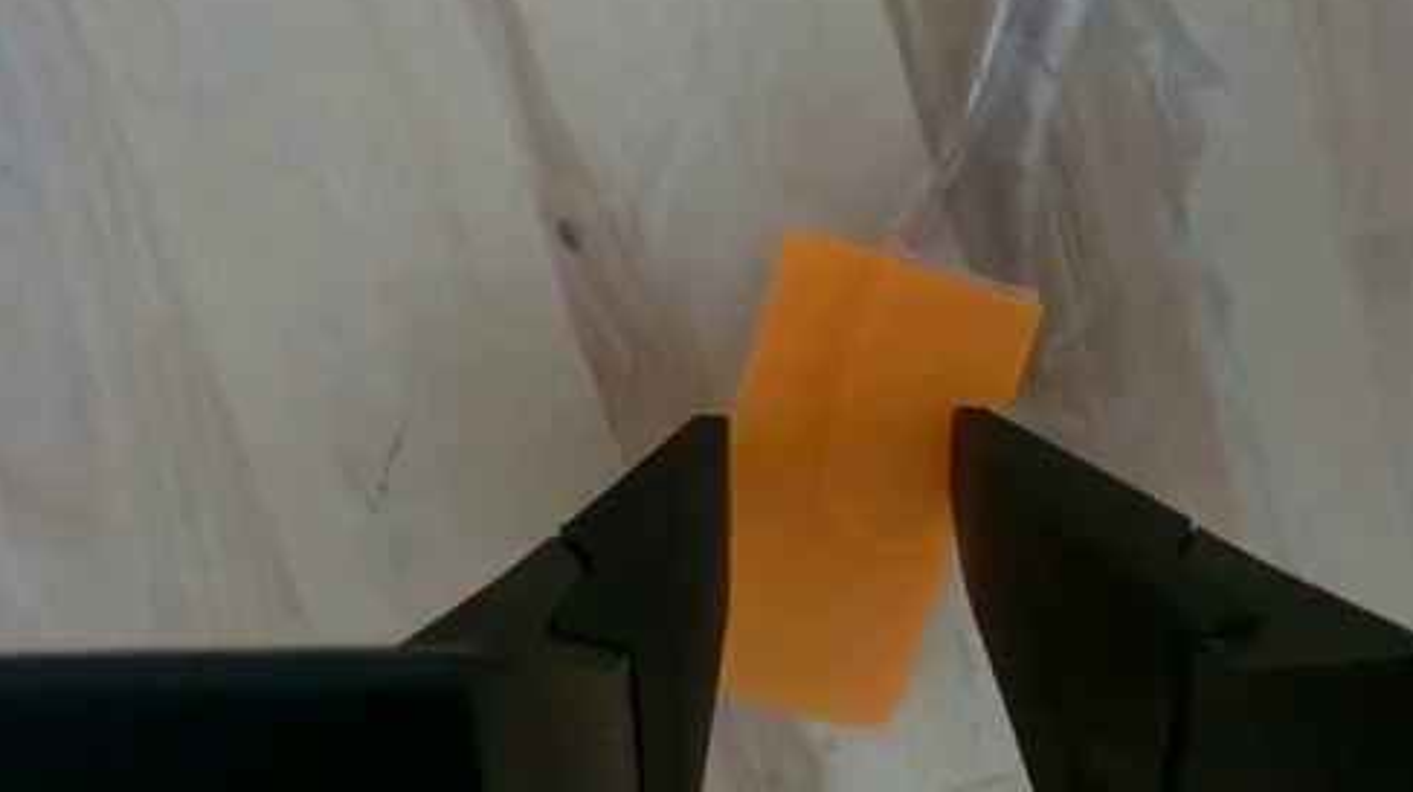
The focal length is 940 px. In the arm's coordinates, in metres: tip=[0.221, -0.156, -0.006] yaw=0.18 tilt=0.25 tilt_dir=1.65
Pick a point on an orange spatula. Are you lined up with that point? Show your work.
Orange spatula: pixel (868, 474)
Spot straight below the gripper: (828, 436)
Offset right in the image ≈ 0.005 m
Offset up in the image ≈ -0.005 m
Image right, in the arm's axes = (cos(yaw), sin(yaw)) = (cos(0.18), sin(0.18)) = (0.984, 0.179)
Image up, in the arm's axes = (-sin(yaw), cos(yaw)) = (-0.179, 0.984)
Move = offset right * image right + offset up * image up = 0.005 * (0.984, 0.179) + (-0.005) * (-0.179, 0.984) = (0.006, -0.004) m
Goal = tip + move = (0.221, -0.156) + (0.006, -0.004) = (0.227, -0.160) m
Length of the move = sqrt(0.006^2 + (-0.004)^2) = 0.007 m
Lined up (within 0.02 m)? 0.007 < 0.02, so yes
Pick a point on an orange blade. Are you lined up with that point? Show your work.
Orange blade: pixel (883, 358)
Spot straight below the gripper: (828, 436)
Offset right in the image ≈ 0.007 m
Offset up in the image ≈ 0.009 m
Image right, in the arm's axes = (cos(yaw), sin(yaw)) = (cos(0.18), sin(0.18)) = (0.984, 0.179)
Image up, in the arm's axes = (-sin(yaw), cos(yaw)) = (-0.179, 0.984)
Move = offset right * image right + offset up * image up = 0.007 * (0.984, 0.179) + 0.009 * (-0.179, 0.984) = (0.005, 0.010) m
Goal = tip + move = (0.221, -0.156) + (0.005, 0.010) = (0.226, -0.146) m
Length of the move = sqrt(0.005^2 + 0.010^2) = 0.011 m
Lined up (within 0.02 m)? 0.011 < 0.02, so yes
